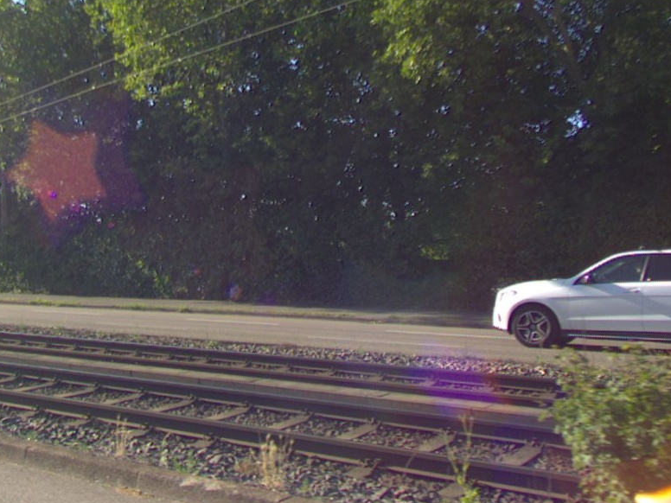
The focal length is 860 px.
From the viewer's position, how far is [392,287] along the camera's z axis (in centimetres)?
2824

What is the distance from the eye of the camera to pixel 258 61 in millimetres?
30254

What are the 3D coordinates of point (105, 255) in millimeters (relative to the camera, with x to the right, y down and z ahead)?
(-9196, 186, 33892)

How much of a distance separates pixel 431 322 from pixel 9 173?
24358mm

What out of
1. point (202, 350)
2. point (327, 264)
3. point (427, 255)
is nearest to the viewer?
point (202, 350)

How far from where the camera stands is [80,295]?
3415 centimetres

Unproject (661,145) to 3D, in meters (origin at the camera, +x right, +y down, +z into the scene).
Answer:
(8.46, -2.77, 25.60)

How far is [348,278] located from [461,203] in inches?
166

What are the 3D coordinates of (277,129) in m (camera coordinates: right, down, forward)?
(-1.94, -3.91, 28.67)

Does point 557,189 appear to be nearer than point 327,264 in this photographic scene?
Yes

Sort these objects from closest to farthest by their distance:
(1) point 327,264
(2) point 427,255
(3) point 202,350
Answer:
(3) point 202,350, (1) point 327,264, (2) point 427,255

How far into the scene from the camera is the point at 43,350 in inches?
468

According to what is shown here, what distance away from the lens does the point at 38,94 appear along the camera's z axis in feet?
121

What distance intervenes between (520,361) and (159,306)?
1788cm

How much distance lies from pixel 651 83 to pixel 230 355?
15160 millimetres

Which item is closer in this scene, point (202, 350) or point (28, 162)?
point (202, 350)

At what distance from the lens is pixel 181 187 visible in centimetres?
3264

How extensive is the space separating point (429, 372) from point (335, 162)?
17420 millimetres

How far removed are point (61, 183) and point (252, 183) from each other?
34.1 ft

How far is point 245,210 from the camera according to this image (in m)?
30.9

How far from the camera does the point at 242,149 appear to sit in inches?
1161

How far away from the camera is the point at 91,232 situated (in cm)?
3449

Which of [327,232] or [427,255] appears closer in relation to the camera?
[327,232]
